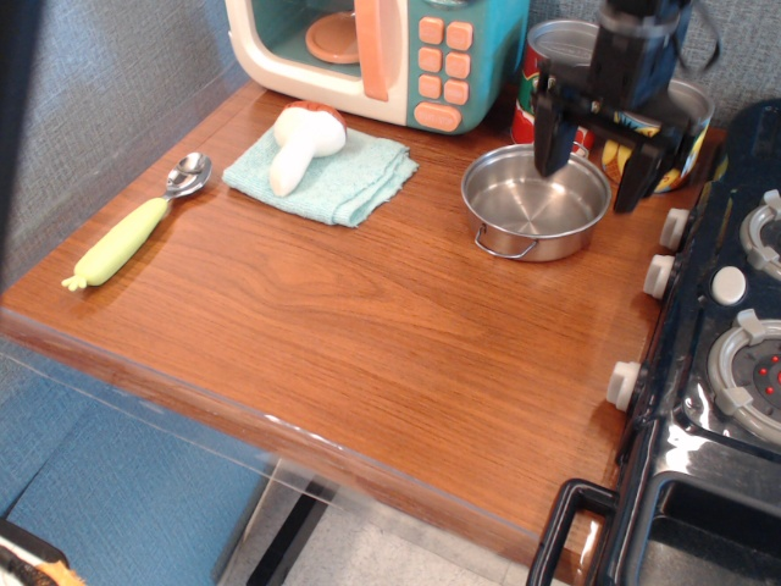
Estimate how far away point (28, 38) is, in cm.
12.6
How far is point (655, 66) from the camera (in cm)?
39.0
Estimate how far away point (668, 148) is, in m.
0.40
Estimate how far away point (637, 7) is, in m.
0.36
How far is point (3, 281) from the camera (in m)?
0.14
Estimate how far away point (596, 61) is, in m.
0.39
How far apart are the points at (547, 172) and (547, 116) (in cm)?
4.0
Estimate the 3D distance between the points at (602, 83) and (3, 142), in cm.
33.4
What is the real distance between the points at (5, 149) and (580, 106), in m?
0.36
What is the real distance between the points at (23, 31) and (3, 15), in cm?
0.4
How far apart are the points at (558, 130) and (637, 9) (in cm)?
8.9
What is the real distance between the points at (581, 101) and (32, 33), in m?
0.36
